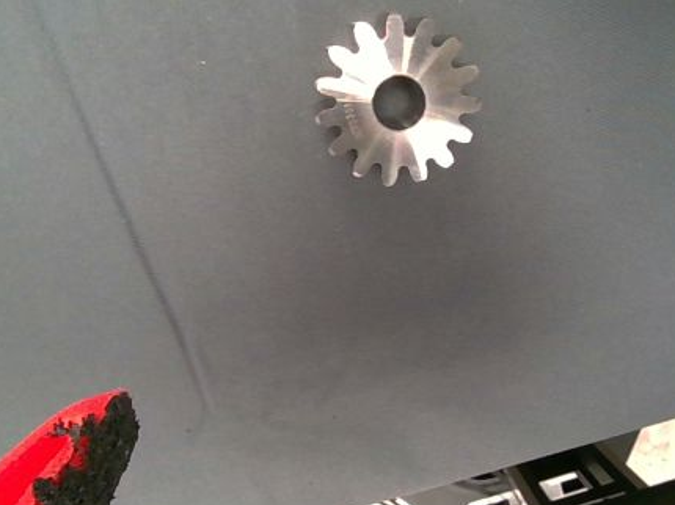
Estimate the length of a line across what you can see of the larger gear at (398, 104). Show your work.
Actual size: about 4.6 cm
Edge pixels: (394, 14), (401, 168)
Apparent size = sqrt((401 - 394)^2 + (168 - 14)^2) = 154 px
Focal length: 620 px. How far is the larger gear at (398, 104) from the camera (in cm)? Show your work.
Distance = focal length * actual size / apparent size = 620 * 4.6 / 154 = 18.5 cm
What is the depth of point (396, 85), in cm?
19.0
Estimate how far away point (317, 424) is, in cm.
26.8
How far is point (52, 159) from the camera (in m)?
0.213
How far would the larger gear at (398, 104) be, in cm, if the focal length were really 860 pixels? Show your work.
Distance = focal length * actual size / apparent size = 860 * 4.6 / 154 = 25.7 cm
